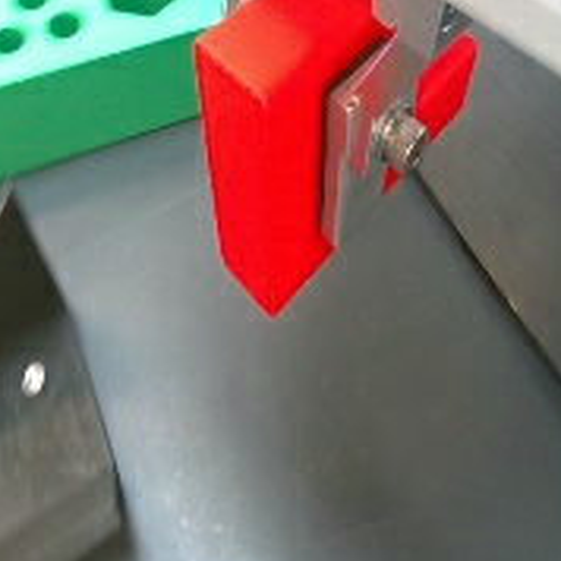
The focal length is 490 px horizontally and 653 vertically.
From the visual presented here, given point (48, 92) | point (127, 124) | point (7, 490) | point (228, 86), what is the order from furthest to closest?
1. point (127, 124)
2. point (48, 92)
3. point (7, 490)
4. point (228, 86)

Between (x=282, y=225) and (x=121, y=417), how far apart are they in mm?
149

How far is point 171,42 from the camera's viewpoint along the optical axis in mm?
286

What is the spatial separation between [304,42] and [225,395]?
163 millimetres

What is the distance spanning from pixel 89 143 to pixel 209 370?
5.56 inches

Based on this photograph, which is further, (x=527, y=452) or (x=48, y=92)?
(x=48, y=92)

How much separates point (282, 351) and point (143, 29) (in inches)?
6.38

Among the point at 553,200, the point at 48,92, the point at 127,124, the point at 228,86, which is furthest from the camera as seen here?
the point at 127,124

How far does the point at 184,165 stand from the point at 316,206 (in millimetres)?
193

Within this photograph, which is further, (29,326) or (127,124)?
(127,124)

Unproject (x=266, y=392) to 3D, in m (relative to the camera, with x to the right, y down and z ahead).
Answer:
(-0.007, 0.042, 0.245)

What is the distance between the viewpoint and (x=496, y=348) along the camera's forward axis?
256mm

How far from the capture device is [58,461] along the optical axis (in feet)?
0.729

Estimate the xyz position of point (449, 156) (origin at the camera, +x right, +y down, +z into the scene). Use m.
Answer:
(0.099, -0.055, 0.285)

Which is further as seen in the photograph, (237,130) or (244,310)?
(244,310)

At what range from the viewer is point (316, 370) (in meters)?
0.250

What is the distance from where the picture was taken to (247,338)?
0.844 feet

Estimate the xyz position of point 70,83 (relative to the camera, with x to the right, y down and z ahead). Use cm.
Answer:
(-11.9, -8.4, 27.8)

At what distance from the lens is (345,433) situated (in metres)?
0.237

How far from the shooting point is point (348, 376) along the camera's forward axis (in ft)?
0.817

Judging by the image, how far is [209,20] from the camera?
290mm

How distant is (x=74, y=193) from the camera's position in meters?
0.297

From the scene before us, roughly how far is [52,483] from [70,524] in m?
0.037
